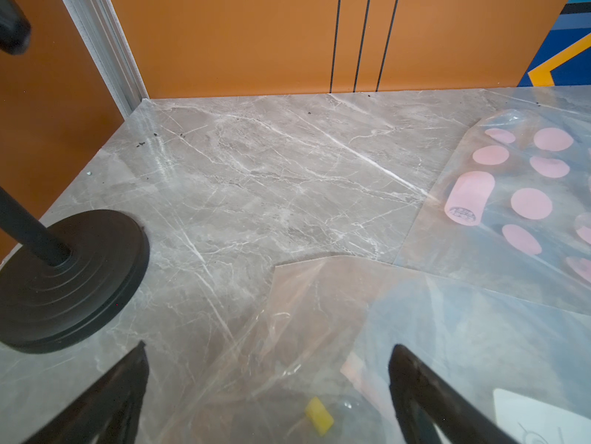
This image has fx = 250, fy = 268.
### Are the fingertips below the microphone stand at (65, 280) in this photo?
yes

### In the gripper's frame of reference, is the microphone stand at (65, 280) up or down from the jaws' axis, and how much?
3.4 cm down

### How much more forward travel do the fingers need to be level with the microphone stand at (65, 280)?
8.2 cm

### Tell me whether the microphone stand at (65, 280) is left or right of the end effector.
left

